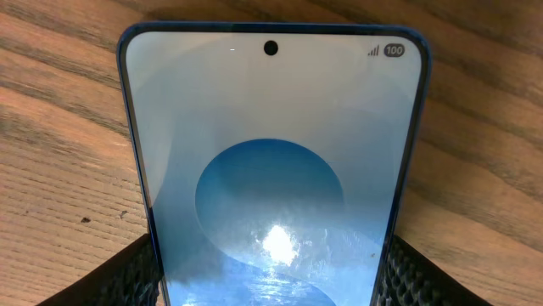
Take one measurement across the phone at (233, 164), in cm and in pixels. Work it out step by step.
Actual size ≈ 7.1 cm
Opposite edges: (137, 164), (408, 164)
Apparent size = 408 - 137 = 271 px
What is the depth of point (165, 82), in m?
0.064
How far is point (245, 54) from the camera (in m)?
0.061
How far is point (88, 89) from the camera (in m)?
0.077
